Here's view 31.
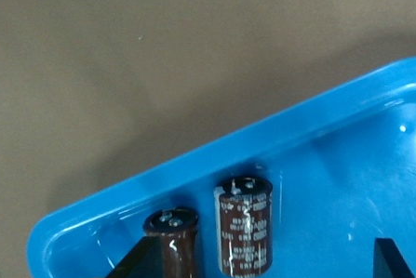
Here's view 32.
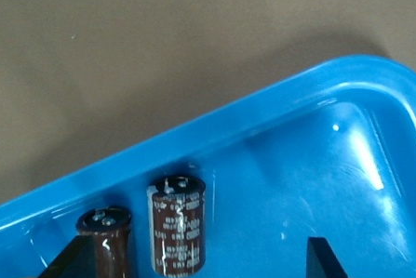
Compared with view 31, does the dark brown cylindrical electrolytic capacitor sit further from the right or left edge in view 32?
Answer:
right
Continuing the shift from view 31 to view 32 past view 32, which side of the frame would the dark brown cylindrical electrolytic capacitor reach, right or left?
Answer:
left
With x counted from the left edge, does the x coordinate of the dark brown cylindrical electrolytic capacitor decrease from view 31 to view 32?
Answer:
yes
